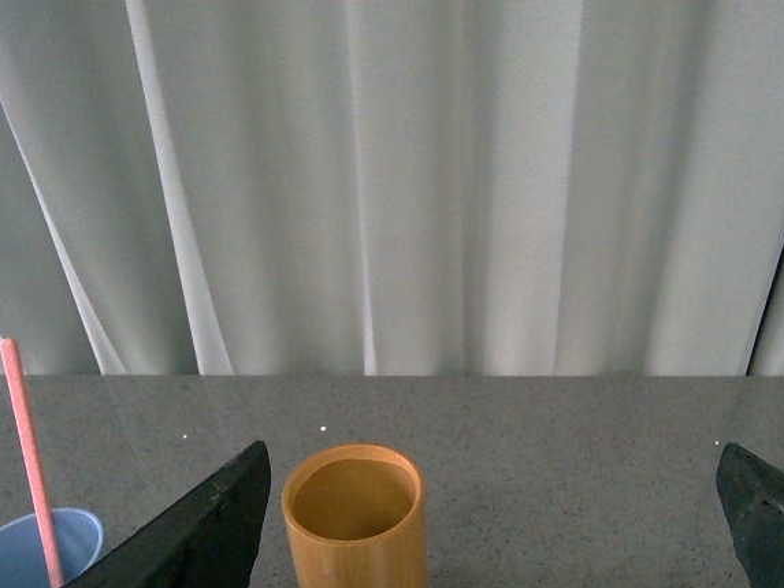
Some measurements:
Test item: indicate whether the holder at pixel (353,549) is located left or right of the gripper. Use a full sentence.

Aligning the TCP with the holder at pixel (353,549) requires a shift to the left.

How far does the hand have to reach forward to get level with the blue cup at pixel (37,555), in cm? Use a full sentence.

Moving straight along its axis, the tool tip reaches the level of the blue cup at pixel (37,555) after 14.1 cm.

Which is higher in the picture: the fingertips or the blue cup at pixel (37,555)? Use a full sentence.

In the picture, the fingertips appear higher than the blue cup at pixel (37,555).

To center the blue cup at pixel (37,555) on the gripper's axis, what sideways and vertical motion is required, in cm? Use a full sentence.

The sideways and vertical offset from the gripper's axis to the blue cup at pixel (37,555) is 25.4 cm left and 21.2 cm down.

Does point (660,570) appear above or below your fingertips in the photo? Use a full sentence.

In the photo, point (660,570) is below the fingertips.

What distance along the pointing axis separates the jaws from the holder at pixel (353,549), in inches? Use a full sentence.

The gripper's remaining advance to be level with the holder at pixel (353,549) is 4.3 in.

